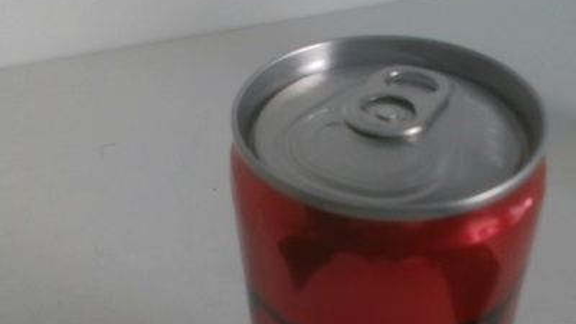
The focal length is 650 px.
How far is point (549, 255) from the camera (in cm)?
29.4
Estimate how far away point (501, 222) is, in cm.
10.6
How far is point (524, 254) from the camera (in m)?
0.12
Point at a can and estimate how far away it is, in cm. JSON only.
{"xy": [388, 246], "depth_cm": 9.7}
